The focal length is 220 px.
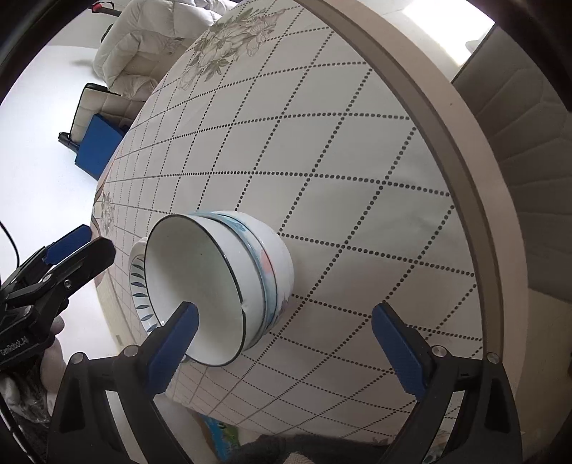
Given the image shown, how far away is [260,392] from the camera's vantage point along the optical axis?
0.873 feet

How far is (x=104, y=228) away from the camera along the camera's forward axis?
20.05 inches

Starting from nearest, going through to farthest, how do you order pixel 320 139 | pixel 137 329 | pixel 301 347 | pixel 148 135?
pixel 320 139 < pixel 301 347 < pixel 148 135 < pixel 137 329

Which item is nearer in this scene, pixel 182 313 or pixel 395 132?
pixel 182 313

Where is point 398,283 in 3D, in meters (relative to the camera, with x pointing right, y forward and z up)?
(0.094, 0.162, -0.033)

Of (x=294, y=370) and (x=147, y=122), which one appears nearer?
(x=294, y=370)

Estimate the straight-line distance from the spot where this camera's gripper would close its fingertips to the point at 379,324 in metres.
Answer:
0.056

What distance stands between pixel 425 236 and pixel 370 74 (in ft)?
0.481

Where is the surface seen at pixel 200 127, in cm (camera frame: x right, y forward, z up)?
(-10.9, 24.3, 15.0)

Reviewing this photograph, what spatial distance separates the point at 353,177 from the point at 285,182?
0.207 ft

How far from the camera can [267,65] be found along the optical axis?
0.603 ft

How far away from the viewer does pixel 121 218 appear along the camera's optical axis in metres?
0.410

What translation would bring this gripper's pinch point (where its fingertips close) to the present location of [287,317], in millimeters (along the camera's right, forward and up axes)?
(2, 92, -42)

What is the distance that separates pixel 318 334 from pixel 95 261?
0.200 metres

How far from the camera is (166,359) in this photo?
0.074 meters

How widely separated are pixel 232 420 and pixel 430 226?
1.560 ft

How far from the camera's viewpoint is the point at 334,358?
0.661ft

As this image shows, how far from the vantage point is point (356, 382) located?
19.2cm

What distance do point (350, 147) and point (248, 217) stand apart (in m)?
0.102

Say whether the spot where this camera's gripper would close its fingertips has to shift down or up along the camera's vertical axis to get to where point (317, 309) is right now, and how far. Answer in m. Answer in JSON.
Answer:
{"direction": "down", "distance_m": 0.028}

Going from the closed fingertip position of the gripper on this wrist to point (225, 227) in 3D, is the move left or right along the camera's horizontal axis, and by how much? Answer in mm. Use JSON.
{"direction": "left", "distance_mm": 38}

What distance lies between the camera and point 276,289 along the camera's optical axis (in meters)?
0.149

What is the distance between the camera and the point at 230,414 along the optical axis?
1.078ft

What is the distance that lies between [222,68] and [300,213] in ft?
0.735

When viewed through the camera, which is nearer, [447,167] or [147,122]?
[447,167]

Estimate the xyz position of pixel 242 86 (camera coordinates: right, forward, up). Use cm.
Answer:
(-4.8, 20.3, 18.0)

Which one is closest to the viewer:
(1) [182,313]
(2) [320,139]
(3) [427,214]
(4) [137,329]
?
(1) [182,313]
